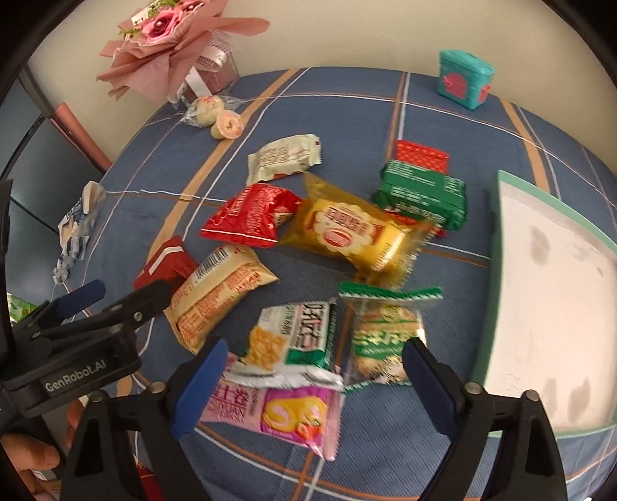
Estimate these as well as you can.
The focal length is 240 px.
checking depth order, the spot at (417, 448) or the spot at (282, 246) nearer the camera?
the spot at (417, 448)
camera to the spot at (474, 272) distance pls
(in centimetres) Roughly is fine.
about 17 centimeters
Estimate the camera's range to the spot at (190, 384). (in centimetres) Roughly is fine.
about 7 centimeters
